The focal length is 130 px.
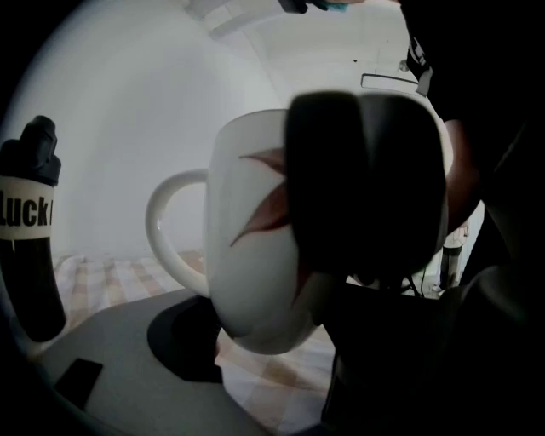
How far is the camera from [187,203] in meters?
0.436

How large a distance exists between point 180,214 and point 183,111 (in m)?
0.401

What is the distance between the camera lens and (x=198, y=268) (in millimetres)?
300

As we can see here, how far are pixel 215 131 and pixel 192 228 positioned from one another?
465mm

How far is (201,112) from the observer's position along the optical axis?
424 mm

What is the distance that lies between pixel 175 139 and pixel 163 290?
0.475 metres

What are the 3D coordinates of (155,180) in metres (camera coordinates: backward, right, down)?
(-0.312, -0.368, -0.117)

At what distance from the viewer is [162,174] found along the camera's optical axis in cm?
33.1

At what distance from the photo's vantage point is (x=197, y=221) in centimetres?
48.6

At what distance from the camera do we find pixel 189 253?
405 millimetres

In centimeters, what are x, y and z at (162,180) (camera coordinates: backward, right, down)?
(-33.3, -35.9, -12.2)

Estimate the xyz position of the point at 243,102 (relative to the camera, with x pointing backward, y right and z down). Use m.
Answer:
(-0.683, -0.193, -0.776)

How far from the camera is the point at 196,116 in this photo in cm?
40.5

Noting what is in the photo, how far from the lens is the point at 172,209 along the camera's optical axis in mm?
378

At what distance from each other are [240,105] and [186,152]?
553 mm

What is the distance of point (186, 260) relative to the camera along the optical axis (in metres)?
0.341

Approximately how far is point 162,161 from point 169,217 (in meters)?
0.190
